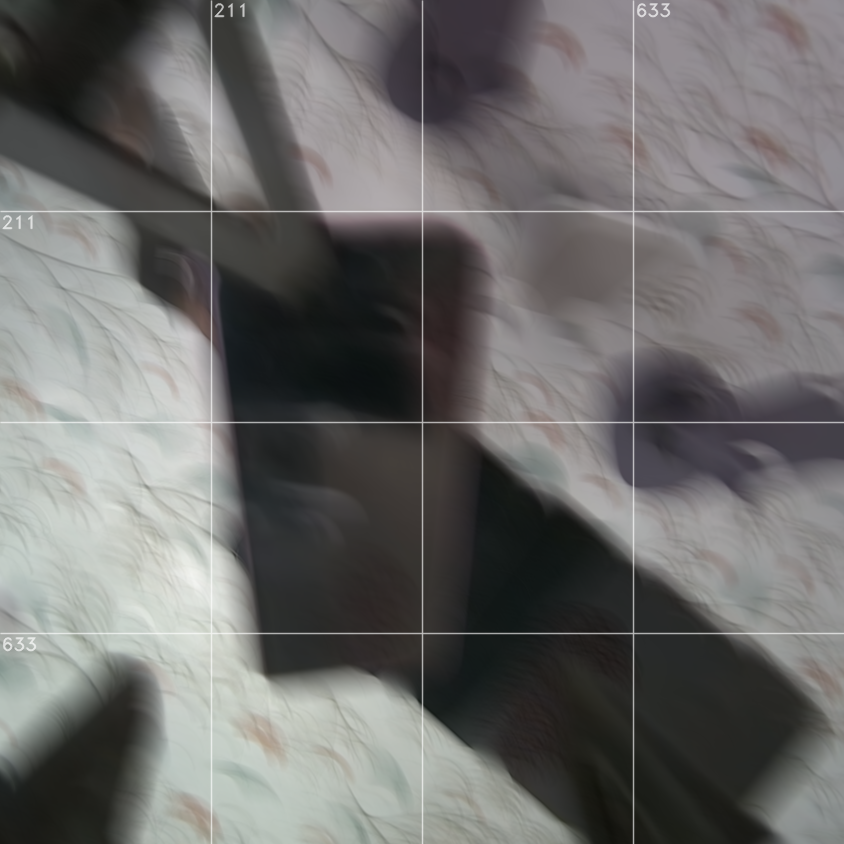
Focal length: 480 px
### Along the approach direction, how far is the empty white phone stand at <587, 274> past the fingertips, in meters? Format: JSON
{"estimate_m": 0.186}

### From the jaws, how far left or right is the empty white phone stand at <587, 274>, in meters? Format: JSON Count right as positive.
{"right_m": 0.121}

